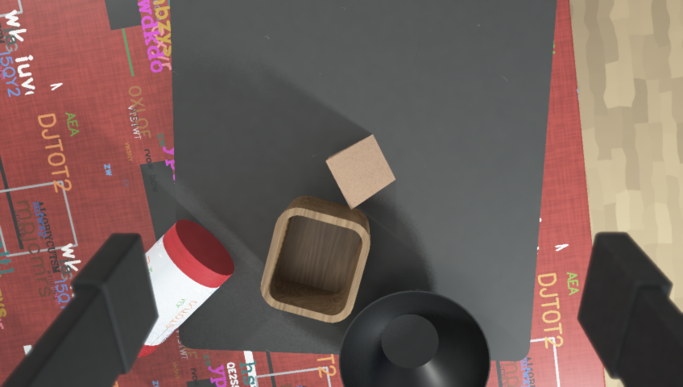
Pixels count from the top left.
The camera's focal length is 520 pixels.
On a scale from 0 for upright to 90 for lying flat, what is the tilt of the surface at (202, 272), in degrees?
64
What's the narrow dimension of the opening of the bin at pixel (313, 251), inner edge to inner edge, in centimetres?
6.1
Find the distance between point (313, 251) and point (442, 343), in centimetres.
13.8
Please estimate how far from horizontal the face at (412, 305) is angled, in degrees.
42
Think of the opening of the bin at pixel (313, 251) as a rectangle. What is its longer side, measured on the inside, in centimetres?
7.0
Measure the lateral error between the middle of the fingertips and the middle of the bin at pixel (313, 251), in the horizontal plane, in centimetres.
8.6
